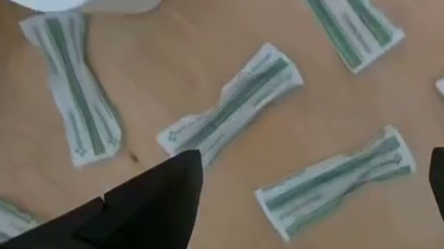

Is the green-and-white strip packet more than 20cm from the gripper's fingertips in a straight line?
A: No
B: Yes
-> A
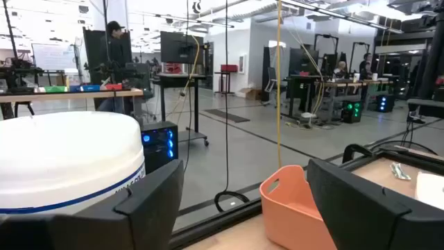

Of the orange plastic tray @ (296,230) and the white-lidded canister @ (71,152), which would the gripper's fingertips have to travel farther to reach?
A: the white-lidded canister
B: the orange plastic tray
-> B
